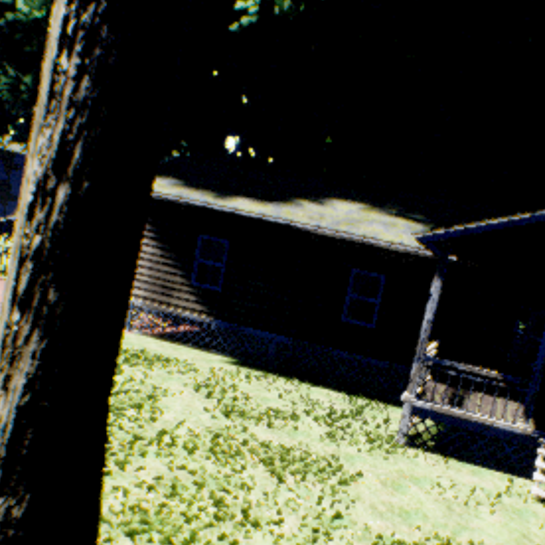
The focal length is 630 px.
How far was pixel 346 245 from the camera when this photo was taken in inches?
752

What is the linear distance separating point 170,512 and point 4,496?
5.76 m

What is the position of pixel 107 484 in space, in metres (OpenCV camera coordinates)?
(-2.23, 2.95, 8.60)

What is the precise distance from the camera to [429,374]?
1697cm

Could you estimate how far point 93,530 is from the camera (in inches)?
107

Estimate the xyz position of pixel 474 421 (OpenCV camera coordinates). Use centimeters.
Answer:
(438, 324, 1289)

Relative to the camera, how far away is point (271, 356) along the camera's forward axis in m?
19.7

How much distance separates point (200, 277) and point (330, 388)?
8.98m

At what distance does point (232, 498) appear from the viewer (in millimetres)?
8706

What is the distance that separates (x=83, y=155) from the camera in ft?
8.11

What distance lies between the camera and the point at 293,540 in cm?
771

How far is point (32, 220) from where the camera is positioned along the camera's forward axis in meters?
2.54

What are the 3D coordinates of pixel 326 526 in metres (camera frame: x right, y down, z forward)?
(0.74, 3.50, 8.17)

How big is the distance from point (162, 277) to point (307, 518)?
1360 centimetres

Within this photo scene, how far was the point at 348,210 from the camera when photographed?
19949mm
